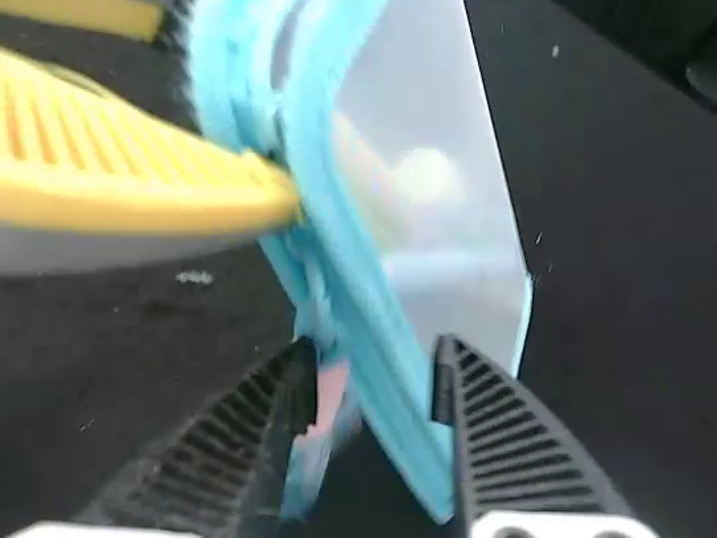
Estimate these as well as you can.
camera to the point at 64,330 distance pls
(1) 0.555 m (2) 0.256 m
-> (2) 0.256 m
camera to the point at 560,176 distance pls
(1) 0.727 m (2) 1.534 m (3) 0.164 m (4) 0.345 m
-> (4) 0.345 m
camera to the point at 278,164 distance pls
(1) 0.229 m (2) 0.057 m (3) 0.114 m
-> (3) 0.114 m
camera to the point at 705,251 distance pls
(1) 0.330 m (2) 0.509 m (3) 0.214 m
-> (1) 0.330 m
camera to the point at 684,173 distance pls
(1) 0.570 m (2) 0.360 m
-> (2) 0.360 m
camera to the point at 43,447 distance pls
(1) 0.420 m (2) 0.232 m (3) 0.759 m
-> (2) 0.232 m
